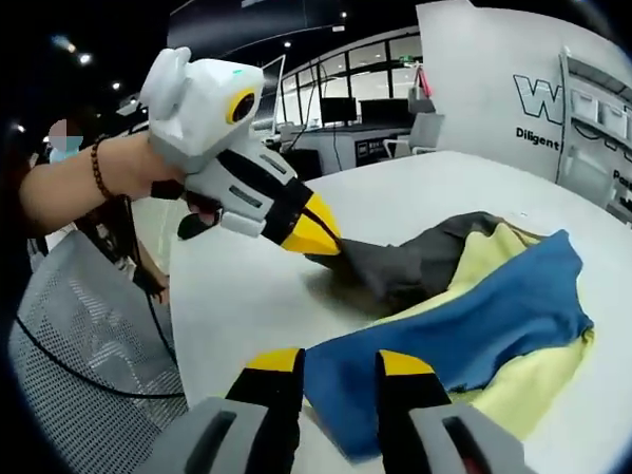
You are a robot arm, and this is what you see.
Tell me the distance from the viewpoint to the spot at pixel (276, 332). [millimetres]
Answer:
189
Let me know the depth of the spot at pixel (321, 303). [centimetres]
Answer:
21.3
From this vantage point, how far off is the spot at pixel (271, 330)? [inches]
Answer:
7.5
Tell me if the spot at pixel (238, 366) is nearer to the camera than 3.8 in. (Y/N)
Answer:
N
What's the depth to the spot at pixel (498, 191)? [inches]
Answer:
16.2
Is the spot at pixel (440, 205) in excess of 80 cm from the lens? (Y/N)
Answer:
N
